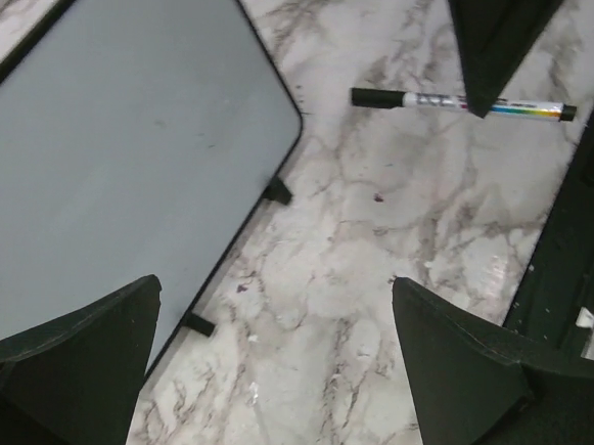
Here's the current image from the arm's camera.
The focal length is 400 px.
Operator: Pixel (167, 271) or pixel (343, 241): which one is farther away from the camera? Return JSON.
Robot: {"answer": "pixel (343, 241)"}
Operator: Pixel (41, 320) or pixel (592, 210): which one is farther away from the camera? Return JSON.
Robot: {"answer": "pixel (592, 210)"}
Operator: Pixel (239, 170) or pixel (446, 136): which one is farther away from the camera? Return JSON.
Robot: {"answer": "pixel (446, 136)"}
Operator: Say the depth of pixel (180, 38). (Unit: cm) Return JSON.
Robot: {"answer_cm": 26.9}
